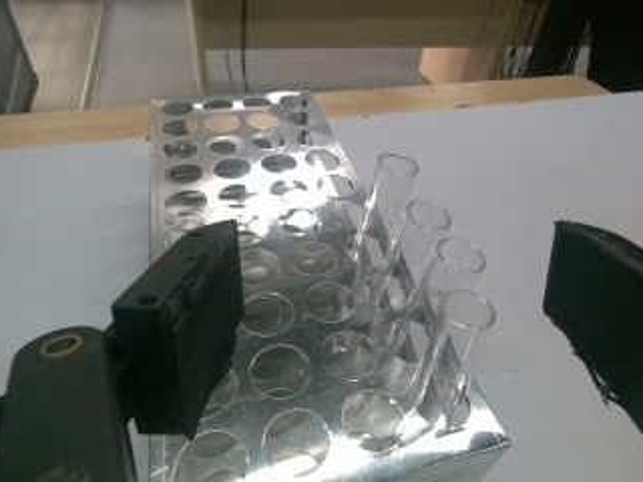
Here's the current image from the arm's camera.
**How far off is the surface at (549, 61) from whoever took this picture?**
About 1368 mm

**Quick one: depth of the metal rack @ (256, 181)?**
About 216 mm

**Where along the depth axis is the surface at (334, 348), counting from the camera?**
About 148 mm

